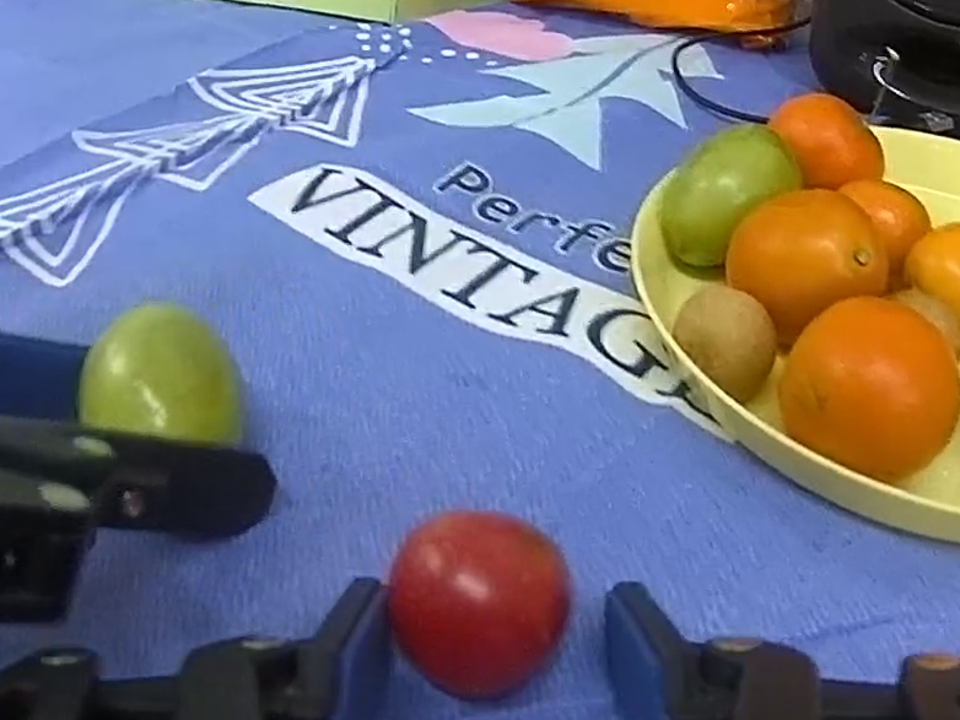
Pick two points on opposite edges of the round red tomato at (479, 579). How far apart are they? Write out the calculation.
Physical span ≈ 3.2 cm
Edges: (471, 701), (485, 511)
Apparent span = √((485 − 471)² + (701 − 511)²) = 191 px
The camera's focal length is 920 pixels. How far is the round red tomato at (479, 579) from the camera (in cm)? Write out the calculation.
Distance = focal length × physical span / apparent span = 920 × 3.2 / 191 = 15.4 cm
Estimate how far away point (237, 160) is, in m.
0.317
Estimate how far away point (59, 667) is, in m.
0.082
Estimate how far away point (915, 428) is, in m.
0.178
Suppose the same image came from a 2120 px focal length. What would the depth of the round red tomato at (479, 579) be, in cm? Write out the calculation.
Distance = focal length × physical span / apparent span = 2120 × 3.2 / 191 = 35.5 cm
